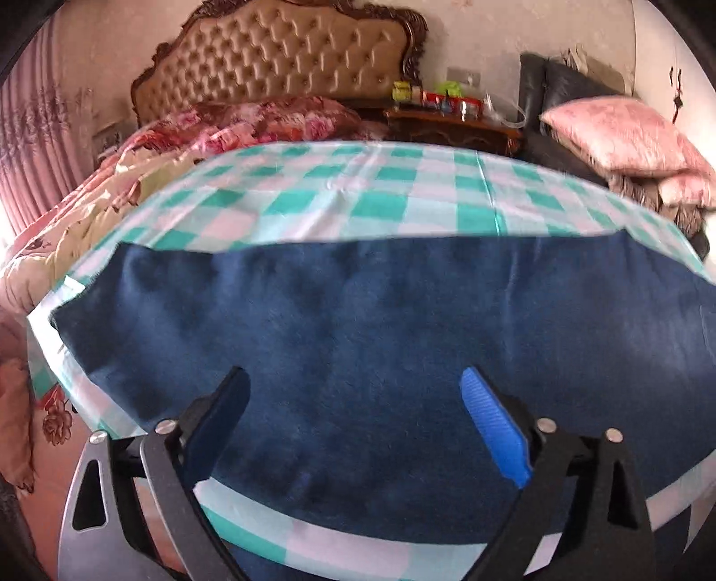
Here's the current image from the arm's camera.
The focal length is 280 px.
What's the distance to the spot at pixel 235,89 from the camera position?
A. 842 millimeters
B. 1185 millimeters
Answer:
B
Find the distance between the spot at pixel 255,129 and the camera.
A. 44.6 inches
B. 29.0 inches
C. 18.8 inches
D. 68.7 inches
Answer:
B
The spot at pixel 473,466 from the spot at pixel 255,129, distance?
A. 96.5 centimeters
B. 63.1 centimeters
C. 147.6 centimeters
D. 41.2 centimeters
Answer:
A
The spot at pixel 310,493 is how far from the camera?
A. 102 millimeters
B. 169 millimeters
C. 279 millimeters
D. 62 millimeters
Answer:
A
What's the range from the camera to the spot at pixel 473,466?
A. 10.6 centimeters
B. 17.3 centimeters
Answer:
A
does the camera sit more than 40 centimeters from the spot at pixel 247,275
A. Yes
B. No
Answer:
B
